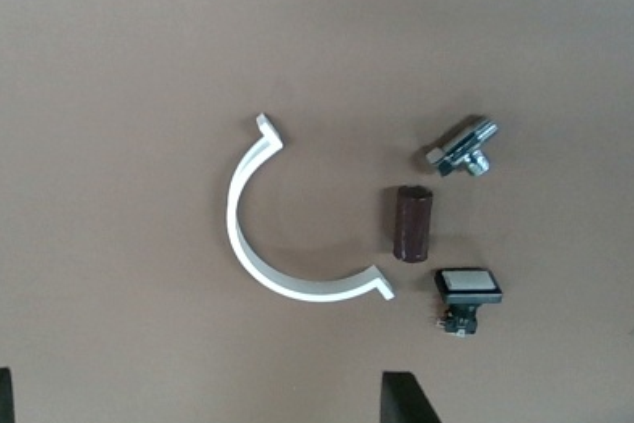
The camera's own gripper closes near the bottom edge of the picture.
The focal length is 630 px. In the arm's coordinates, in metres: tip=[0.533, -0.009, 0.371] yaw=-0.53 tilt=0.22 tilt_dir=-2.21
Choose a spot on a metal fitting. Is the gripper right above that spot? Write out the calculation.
Metal fitting: at (462, 154)
Spot straight below the gripper: (233, 109)
Error right in the picture: about 0.188 m
Error up in the picture: about -0.037 m
Picture right, in the arm's axes = (cos(yaw), sin(yaw)) = (cos(-0.53), sin(-0.53)) = (0.863, -0.506)
Picture up, in the arm's axes = (-sin(yaw), cos(yaw)) = (0.506, 0.863)
Move = error right * picture right + error up * picture up = 0.188 * (0.863, -0.506) + (-0.037) * (0.506, 0.863) = (0.144, -0.127) m
Goal = tip + move = (0.533, -0.009) + (0.144, -0.127) = (0.677, -0.136) m
Length of the move = sqrt(0.144^2 + (-0.127)^2) = 0.192 m
Lined up (within 0.02 m)? 0.192 >= 0.02, so no
